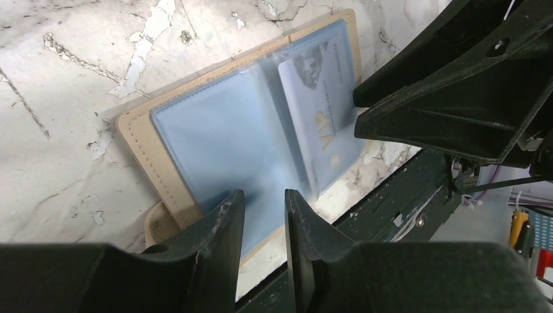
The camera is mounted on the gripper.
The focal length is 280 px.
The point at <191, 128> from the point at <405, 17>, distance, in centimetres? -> about 21.8 cm
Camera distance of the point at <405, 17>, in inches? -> about 9.5 in
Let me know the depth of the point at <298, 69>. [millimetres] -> about 160 mm
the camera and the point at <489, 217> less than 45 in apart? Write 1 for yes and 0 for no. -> 1
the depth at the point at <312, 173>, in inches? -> about 7.1 in
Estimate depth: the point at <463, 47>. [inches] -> about 6.3 in
